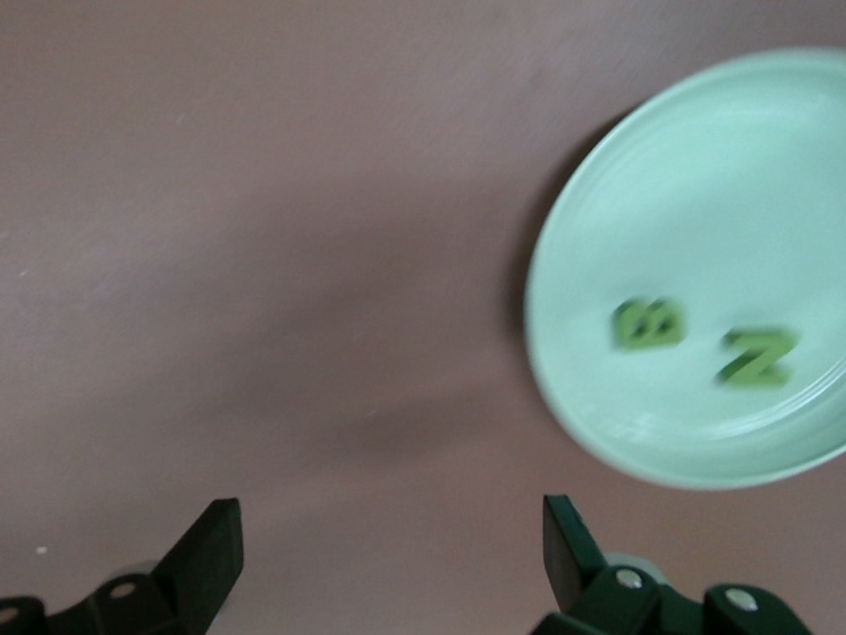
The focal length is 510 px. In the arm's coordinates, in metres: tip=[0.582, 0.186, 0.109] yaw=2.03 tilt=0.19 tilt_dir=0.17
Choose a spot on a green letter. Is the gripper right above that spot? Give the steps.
Green letter: pixel (754, 369)
Going straight down, the gripper lands at: (414, 371)
Gap right in the picture ≈ 0.173 m
Gap up in the picture ≈ 0.005 m
Picture right, in the arm's axes = (cos(yaw), sin(yaw)) = (cos(2.03), sin(2.03)) = (-0.443, 0.896)
Picture up, in the arm's axes = (-sin(yaw), cos(yaw)) = (-0.896, -0.443)
Move = gap right × picture right + gap up × picture up = 0.173 × (-0.443, 0.896) + 0.005 × (-0.896, -0.443) = (-0.081, 0.153) m
New position = tip + move = (0.582, 0.186) + (-0.081, 0.153) = (0.501, 0.339) m
Length of the move = √((-0.081)² + 0.153²) = 0.173 m
Lined up (within 0.02 m)? 0.173 ≥ 0.02, so no
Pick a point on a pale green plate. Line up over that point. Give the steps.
Pale green plate: pixel (706, 205)
Going straight down, the gripper lands at: (414, 371)
Gap right in the picture ≈ 0.138 m
Gap up in the picture ≈ 0.086 m
Picture right, in the arm's axes = (cos(yaw), sin(yaw)) = (cos(2.03), sin(2.03)) = (-0.443, 0.896)
Picture up, in the arm's axes = (-sin(yaw), cos(yaw)) = (-0.896, -0.443)
Move = gap right × picture right + gap up × picture up = 0.138 × (-0.443, 0.896) + 0.086 × (-0.896, -0.443) = (-0.138, 0.086) m
New position = tip + move = (0.582, 0.186) + (-0.138, 0.086) = (0.444, 0.272) m
Length of the move = √((-0.138)² + 0.086²) = 0.163 m
Lined up already (within 0.02 m)? 0.163 ≥ 0.02, so no
